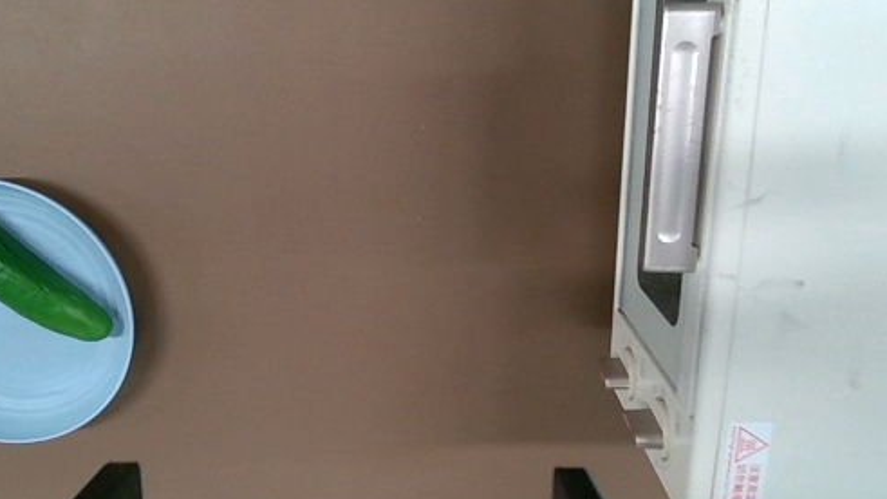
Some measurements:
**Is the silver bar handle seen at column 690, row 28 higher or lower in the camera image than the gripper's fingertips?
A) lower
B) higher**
B

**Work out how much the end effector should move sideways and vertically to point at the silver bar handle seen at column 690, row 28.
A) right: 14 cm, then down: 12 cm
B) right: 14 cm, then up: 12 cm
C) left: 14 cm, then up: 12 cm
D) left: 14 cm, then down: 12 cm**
B

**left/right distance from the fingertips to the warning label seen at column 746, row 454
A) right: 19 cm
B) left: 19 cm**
A

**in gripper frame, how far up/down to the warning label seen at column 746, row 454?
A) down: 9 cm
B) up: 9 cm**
A

